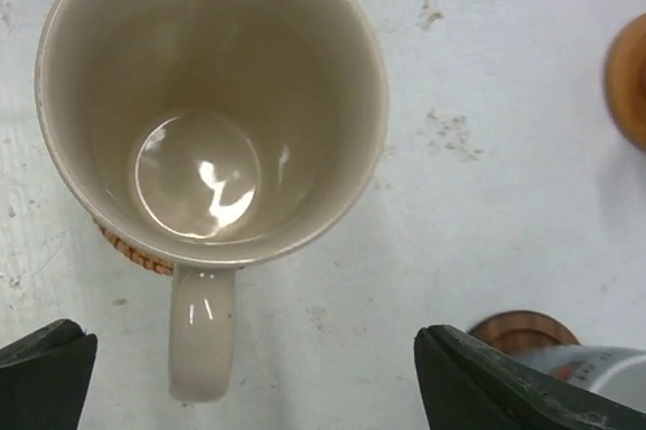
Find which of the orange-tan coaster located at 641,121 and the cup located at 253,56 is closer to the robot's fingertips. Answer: The cup.
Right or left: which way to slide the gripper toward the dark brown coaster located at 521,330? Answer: Right.
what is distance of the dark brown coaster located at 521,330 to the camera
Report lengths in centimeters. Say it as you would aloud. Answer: Thirty-one centimetres.
